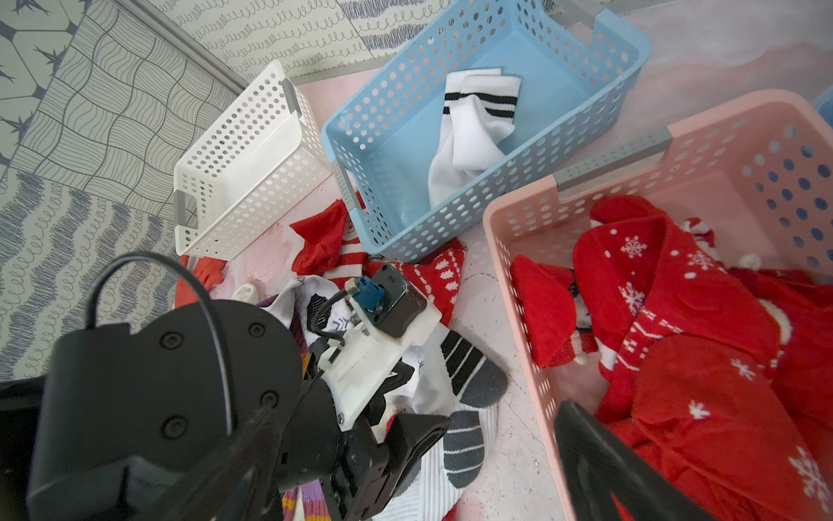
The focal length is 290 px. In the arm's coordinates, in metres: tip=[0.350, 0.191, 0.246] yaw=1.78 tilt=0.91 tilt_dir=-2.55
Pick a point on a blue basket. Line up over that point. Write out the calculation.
Blue basket: pixel (380, 136)
Spot straight below the gripper: (513, 388)
Offset right in the image ≈ -0.150 m
Offset up in the image ≈ 0.316 m
Image right, in the arm's axes = (cos(yaw), sin(yaw)) = (cos(1.78), sin(1.78)) = (-0.208, 0.978)
Image up, in the arm's axes = (-sin(yaw), cos(yaw)) = (-0.978, -0.208)
Move = offset right × image right + offset up × image up = -0.150 × (-0.208, 0.978) + 0.316 × (-0.978, -0.208) = (-0.278, -0.212) m
New position = tip + move = (0.350, 0.191) + (-0.278, -0.212) = (0.072, -0.021) m
Length of the move = √((-0.278)² + (-0.212)²) = 0.350 m
Lined up already (within 0.02 m)? 0.350 ≥ 0.02, so no
